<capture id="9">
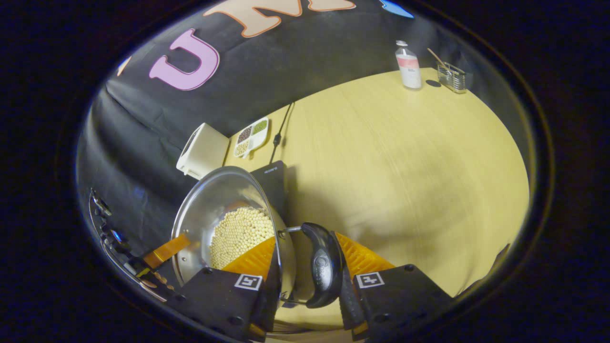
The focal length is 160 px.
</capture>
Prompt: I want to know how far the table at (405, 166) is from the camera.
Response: Along the camera's viewing axis, the table at (405, 166) is 239 millimeters out.

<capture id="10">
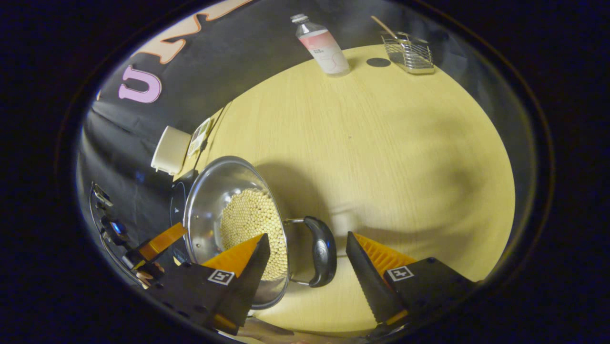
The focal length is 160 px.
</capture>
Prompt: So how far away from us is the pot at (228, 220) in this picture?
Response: The z-distance from the camera to the pot at (228, 220) is 261 millimeters.

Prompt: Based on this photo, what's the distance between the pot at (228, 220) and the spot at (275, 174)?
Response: The Euclidean distance from the pot at (228, 220) to the spot at (275, 174) measures 142 millimeters.

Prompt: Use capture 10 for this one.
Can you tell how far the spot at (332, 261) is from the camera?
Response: Looking through the camera, the spot at (332, 261) is about 106 millimeters away.

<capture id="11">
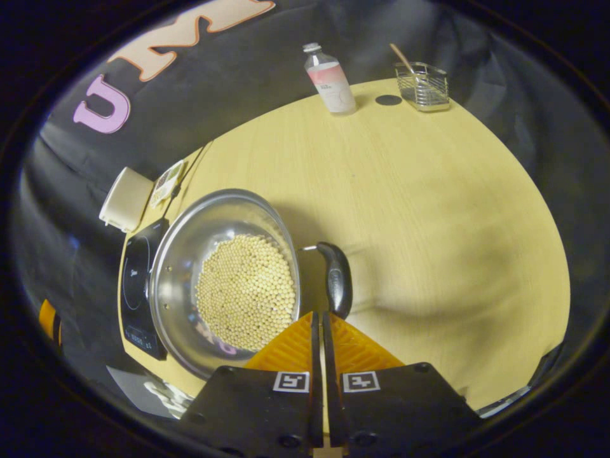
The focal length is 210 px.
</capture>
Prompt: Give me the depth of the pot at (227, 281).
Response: Along the camera's viewing axis, the pot at (227, 281) is 273 millimeters out.

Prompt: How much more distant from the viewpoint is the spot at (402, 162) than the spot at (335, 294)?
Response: Along the optical axis, the spot at (402, 162) is offset behind the spot at (335, 294) by 99 millimeters.

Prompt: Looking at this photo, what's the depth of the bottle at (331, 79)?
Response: The range from the camera to the bottle at (331, 79) is 257 millimeters.

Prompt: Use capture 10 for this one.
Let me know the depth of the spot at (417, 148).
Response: From the look of it, the spot at (417, 148) is 151 millimeters from the camera.

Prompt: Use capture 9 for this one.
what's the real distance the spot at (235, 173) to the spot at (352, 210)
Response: A straight line from the spot at (235, 173) to the spot at (352, 210) would be 203 millimeters long.

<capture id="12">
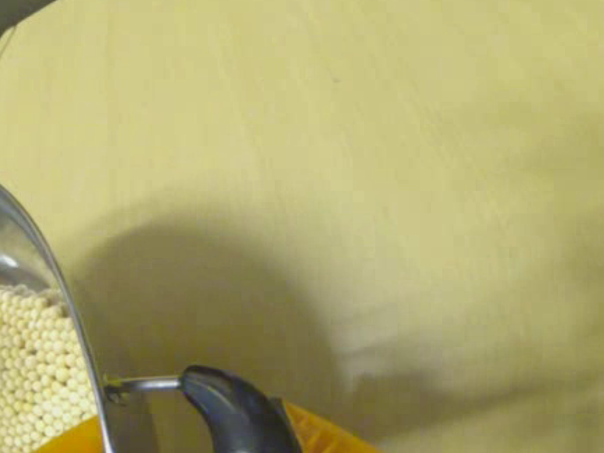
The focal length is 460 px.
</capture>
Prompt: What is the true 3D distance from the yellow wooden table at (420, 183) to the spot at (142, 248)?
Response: The real-world distance between the yellow wooden table at (420, 183) and the spot at (142, 248) is approximately 185 millimeters.

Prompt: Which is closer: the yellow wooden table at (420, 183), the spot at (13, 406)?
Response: Measured from the camera, the closer of the yellow wooden table at (420, 183) and the spot at (13, 406) is the spot at (13, 406).

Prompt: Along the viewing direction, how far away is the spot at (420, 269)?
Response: Seen from the camera, the spot at (420, 269) lies at a depth of 233 millimeters.

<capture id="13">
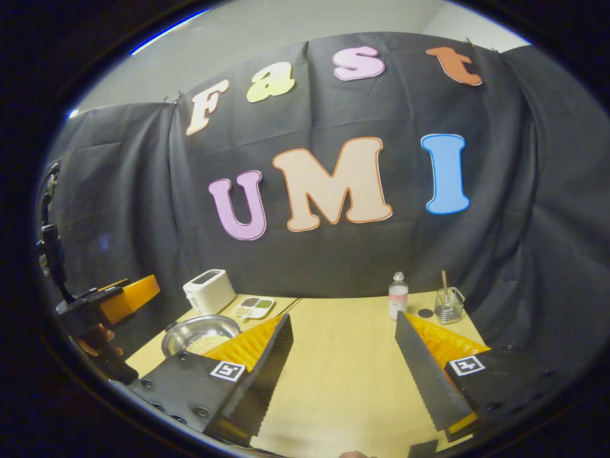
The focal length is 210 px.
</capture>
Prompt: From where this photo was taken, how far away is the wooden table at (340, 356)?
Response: From the look of it, the wooden table at (340, 356) is 455 millimeters from the camera.

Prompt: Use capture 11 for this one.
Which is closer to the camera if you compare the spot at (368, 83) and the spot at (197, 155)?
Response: Looking at the spot at (368, 83) and the spot at (197, 155), what sits nearer the lens is the spot at (368, 83).

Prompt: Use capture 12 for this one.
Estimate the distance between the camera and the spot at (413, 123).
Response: The scene depth at the spot at (413, 123) is 267 millimeters.

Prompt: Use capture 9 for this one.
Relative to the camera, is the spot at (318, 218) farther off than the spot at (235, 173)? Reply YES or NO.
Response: YES

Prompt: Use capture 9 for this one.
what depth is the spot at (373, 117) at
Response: The spot at (373, 117) is at a depth of 326 millimeters.

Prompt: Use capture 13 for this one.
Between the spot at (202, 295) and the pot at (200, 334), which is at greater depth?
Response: Of the spot at (202, 295) and the pot at (200, 334), the one sitting further away is the spot at (202, 295).

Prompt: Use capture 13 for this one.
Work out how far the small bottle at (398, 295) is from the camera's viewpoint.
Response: The estimated depth of the small bottle at (398, 295) from the camera is 530 millimeters.

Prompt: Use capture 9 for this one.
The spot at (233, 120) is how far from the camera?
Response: The z-distance from the camera to the spot at (233, 120) is 543 millimeters.

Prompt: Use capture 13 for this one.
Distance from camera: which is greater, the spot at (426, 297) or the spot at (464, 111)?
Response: Checking the spot at (426, 297) against the spot at (464, 111), the farther from the camera turns out to be the spot at (426, 297).

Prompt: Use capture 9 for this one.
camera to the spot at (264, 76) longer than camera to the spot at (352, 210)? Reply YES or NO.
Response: YES

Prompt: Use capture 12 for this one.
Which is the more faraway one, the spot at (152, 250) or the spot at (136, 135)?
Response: Of the spot at (152, 250) and the spot at (136, 135), the camera is farther from the spot at (136, 135).

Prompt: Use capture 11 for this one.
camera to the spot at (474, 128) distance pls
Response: Looking through the camera, the spot at (474, 128) is about 209 millimeters away.

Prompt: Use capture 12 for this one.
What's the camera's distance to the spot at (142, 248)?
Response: The photo places the spot at (142, 248) at a depth of 287 millimeters.

